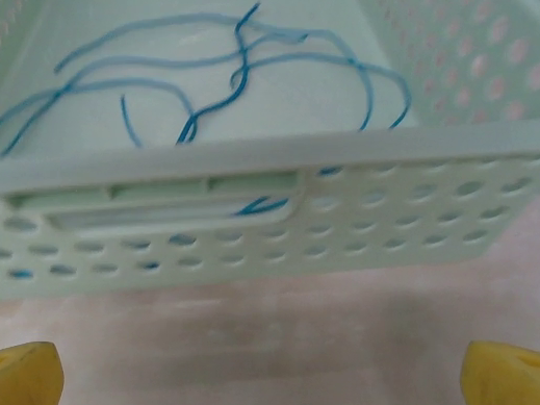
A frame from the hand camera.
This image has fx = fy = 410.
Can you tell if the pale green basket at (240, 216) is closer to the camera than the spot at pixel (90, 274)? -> Yep.
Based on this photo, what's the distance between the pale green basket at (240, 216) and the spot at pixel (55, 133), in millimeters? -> About 148 mm.
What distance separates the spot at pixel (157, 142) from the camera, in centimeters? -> About 21.4 cm.
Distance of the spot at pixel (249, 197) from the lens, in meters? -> About 0.102 m.
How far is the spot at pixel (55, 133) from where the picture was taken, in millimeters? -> About 218 mm.
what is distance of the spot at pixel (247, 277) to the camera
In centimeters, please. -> About 16.2 cm.
